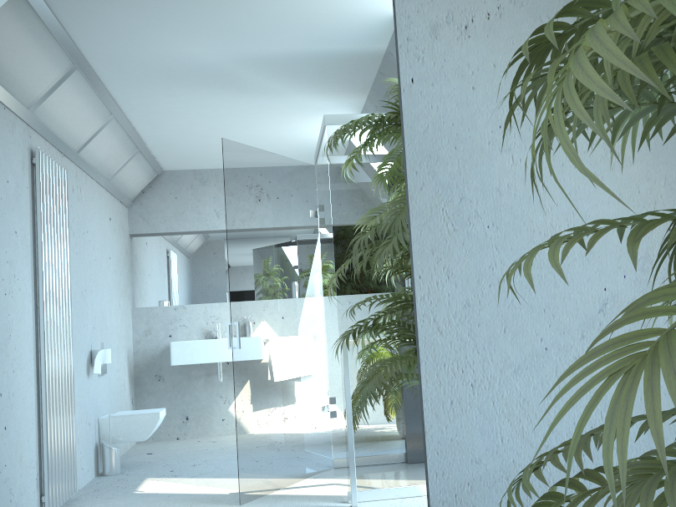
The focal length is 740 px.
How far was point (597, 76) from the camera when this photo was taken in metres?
0.57

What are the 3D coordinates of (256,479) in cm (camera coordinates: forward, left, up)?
(173, 19, -53)

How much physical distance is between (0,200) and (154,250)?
36cm

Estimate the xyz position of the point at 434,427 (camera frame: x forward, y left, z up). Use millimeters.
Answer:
(1762, -232, -416)

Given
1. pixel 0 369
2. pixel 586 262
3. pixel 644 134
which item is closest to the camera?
pixel 644 134

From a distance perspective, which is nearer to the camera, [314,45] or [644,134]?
[644,134]

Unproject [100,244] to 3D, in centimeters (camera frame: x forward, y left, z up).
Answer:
(176, 55, 2)

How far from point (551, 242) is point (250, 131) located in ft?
3.61

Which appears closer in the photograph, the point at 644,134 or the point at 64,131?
the point at 644,134

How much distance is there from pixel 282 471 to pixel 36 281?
0.72 metres

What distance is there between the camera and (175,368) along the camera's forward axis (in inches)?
68.6

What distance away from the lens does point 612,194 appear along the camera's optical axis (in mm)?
581

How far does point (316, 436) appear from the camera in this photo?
175 centimetres

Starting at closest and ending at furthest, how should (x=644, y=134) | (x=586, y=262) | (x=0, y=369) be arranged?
(x=644, y=134)
(x=0, y=369)
(x=586, y=262)

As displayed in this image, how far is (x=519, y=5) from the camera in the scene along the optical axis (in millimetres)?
1889

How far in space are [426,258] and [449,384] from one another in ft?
1.02

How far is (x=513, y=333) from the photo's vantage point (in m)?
1.80

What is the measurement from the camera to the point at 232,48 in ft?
6.01

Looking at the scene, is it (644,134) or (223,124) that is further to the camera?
(223,124)

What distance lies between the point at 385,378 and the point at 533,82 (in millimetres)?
1038

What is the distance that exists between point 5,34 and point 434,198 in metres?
1.09

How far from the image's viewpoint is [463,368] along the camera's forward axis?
70.1 inches

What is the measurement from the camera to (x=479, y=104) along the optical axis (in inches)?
72.9
